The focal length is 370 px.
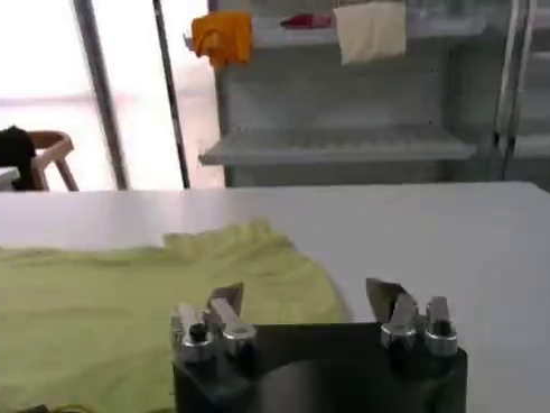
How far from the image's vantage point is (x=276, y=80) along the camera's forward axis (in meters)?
1.523

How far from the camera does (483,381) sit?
0.259 meters

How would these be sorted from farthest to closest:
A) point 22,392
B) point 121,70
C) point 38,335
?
point 121,70
point 38,335
point 22,392

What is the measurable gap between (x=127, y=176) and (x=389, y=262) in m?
1.923

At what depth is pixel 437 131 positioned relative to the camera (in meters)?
1.353

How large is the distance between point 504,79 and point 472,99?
37.2 centimetres

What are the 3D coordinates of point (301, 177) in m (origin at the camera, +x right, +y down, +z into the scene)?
(0.120, -0.123, 1.610)

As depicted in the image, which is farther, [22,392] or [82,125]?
[82,125]

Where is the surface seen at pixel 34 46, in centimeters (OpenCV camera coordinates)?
(-120.4, -79.9, 194.3)

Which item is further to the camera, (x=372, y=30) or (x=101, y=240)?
(x=372, y=30)

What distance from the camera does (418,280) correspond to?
1.268 feet

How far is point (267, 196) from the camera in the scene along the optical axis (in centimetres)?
66.8

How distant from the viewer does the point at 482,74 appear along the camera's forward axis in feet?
4.223

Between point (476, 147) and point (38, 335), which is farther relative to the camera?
point (476, 147)

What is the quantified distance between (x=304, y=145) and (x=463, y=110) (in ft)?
2.036

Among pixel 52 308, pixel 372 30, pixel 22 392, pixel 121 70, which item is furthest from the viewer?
pixel 121 70

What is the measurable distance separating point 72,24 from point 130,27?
0.307 meters

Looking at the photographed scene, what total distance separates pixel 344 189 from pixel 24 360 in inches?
20.21

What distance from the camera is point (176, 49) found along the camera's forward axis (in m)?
1.760

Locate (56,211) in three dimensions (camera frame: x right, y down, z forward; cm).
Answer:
(-38.5, 0.9, 67.9)

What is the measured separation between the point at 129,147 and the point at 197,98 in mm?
499

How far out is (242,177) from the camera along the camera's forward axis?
166.5 cm

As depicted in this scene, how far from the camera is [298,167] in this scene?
159.9 centimetres
